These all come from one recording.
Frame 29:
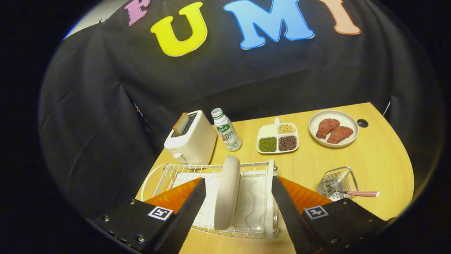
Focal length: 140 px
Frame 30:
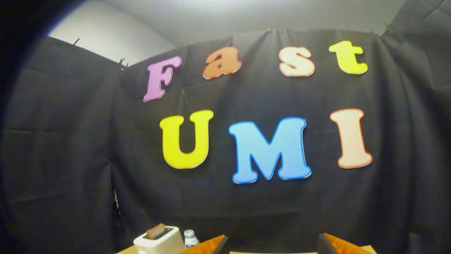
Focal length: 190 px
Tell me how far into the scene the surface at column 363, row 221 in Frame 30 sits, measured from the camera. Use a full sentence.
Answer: The depth of the surface at column 363, row 221 in Frame 30 is 558 millimetres.
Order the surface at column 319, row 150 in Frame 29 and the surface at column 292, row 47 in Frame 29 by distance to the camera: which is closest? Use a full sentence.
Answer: Between the surface at column 319, row 150 in Frame 29 and the surface at column 292, row 47 in Frame 29, the one that comes first in depth is the surface at column 319, row 150 in Frame 29.
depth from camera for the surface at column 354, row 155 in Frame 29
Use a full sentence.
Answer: The estimated depth of the surface at column 354, row 155 in Frame 29 from the camera is 297 millimetres.
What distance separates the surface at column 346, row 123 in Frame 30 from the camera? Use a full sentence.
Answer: The camera sees the surface at column 346, row 123 in Frame 30 at a depth of 714 millimetres.
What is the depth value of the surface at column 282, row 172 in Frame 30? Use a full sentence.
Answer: Relative to the camera, the surface at column 282, row 172 in Frame 30 sits at a depth of 751 millimetres.
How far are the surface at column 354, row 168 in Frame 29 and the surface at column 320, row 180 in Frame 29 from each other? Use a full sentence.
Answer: Going straight from the surface at column 354, row 168 in Frame 29 to the surface at column 320, row 180 in Frame 29 covers 128 millimetres.
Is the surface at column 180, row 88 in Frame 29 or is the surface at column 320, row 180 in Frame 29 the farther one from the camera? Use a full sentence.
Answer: As for the surface at column 180, row 88 in Frame 29 and the surface at column 320, row 180 in Frame 29, the farther away is the surface at column 180, row 88 in Frame 29.
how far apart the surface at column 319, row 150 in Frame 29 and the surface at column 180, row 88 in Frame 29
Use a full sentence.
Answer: distance from the surface at column 319, row 150 in Frame 29 to the surface at column 180, row 88 in Frame 29 is roughly 730 millimetres
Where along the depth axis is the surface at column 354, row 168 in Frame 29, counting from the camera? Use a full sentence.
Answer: The camera is separated from the surface at column 354, row 168 in Frame 29 by 263 millimetres.
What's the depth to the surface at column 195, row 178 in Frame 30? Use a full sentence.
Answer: The image puts the surface at column 195, row 178 in Frame 30 at a depth of 865 millimetres.
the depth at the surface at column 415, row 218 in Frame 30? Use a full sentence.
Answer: The distance from the camera to the surface at column 415, row 218 in Frame 30 comes out to 391 millimetres.
